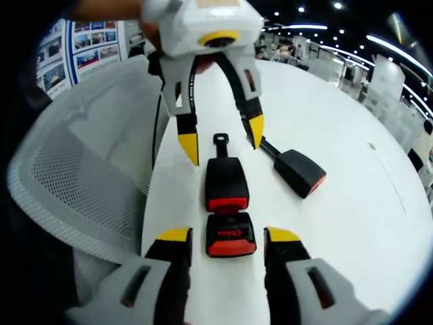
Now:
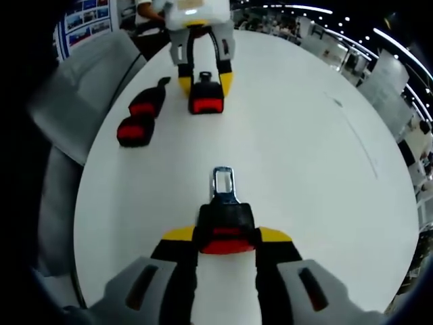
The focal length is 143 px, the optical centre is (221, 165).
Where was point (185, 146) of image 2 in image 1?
hidden
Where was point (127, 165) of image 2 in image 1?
[227, 280]
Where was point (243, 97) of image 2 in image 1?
hidden
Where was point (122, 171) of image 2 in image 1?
[222, 287]
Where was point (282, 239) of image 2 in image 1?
on the gripper
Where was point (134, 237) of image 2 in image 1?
out of view
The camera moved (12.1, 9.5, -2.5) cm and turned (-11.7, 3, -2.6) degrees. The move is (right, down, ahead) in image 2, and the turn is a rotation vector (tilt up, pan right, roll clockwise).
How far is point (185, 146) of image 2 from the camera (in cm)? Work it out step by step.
In image 1: hidden, so can't triangulate
Estimated depth: about 18.2 cm
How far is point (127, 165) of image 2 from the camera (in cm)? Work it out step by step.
In image 1: (227, 280)
Lens distortion: too large to triangulate
Estimated depth: about 16.3 cm
